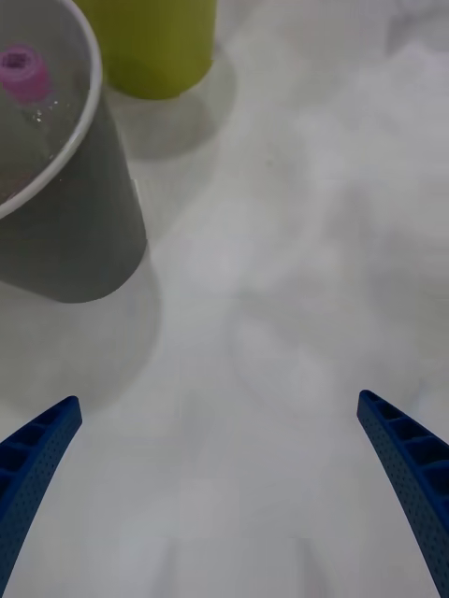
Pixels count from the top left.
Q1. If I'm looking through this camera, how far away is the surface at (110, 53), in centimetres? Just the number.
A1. 43.0

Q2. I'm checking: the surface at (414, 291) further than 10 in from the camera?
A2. Yep

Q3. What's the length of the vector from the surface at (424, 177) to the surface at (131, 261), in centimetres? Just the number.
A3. 36.7

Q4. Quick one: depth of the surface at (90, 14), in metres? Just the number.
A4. 0.381

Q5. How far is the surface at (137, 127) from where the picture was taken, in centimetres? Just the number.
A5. 48.1

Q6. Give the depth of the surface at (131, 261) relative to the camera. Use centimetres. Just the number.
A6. 40.1

